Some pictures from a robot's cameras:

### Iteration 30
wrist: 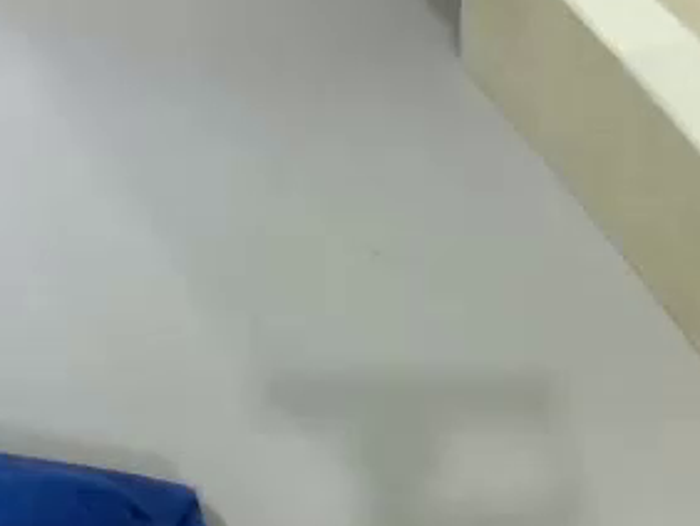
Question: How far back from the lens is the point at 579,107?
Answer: 21.4cm

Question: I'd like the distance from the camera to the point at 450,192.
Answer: 25.9cm


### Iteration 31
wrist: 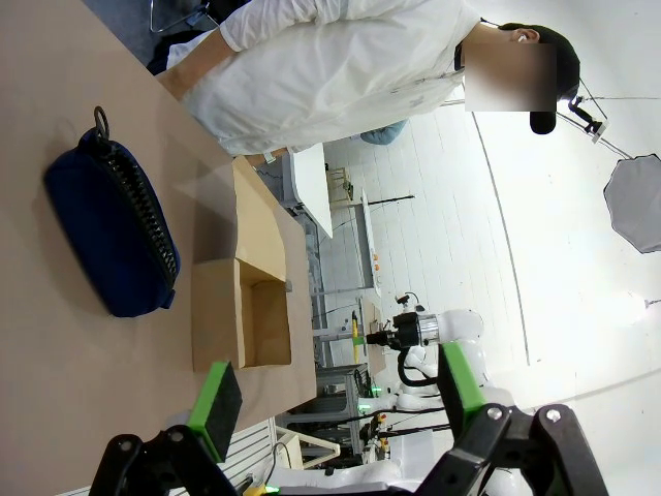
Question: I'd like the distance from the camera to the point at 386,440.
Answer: 279.3cm

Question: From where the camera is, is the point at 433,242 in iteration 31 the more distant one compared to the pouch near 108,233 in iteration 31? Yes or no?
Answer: yes


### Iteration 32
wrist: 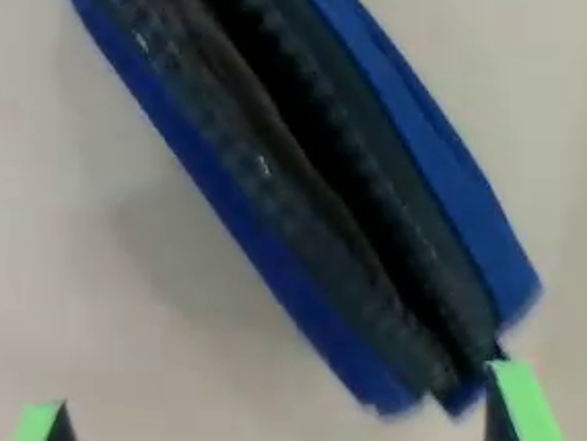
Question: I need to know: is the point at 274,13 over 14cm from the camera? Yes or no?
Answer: yes


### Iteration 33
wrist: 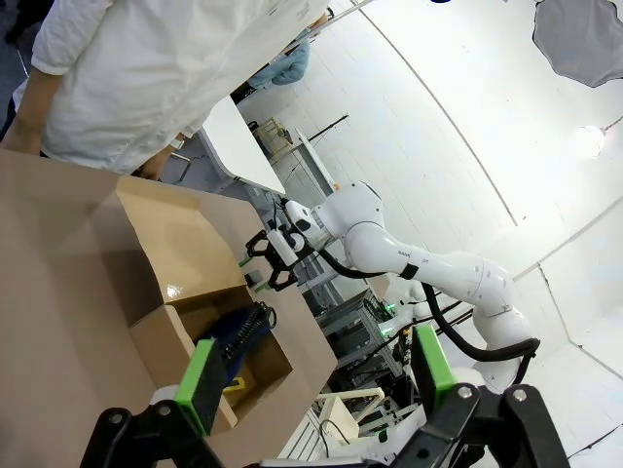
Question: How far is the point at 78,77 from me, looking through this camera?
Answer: 43.8cm

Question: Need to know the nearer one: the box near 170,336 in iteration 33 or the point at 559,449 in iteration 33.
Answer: the point at 559,449 in iteration 33

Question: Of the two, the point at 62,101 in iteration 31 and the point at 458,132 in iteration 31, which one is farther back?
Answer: the point at 458,132 in iteration 31

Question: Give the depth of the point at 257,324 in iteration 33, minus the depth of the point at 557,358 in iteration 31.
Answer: -320.3cm

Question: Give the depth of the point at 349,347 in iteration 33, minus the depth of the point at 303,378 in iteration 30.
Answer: 261.6cm

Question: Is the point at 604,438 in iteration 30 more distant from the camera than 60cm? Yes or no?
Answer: no

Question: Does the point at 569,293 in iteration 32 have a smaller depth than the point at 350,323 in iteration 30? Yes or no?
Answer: no

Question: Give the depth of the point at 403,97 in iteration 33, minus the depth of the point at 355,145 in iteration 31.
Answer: -91.0cm

